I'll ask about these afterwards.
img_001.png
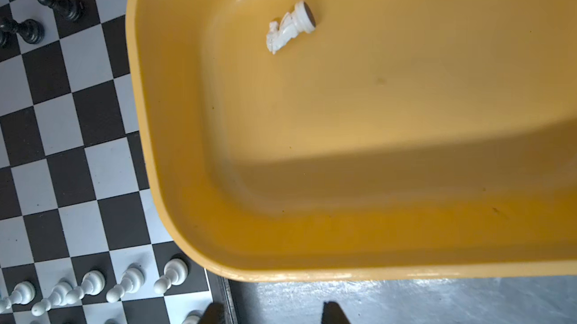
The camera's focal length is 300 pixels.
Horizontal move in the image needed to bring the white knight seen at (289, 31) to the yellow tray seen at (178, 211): left.
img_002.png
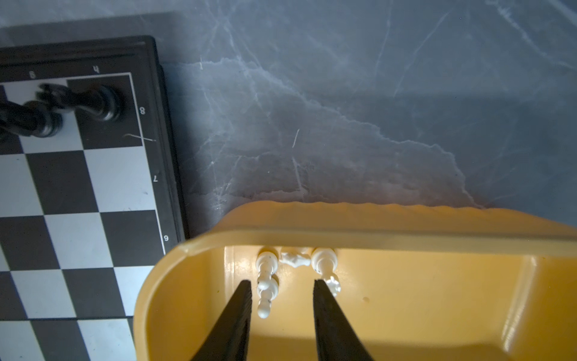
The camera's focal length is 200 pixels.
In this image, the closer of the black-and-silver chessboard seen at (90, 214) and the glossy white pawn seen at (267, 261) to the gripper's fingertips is the glossy white pawn.
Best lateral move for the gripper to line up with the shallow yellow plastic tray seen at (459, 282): right.
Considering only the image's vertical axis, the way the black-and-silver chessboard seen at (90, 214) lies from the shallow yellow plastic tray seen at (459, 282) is up.
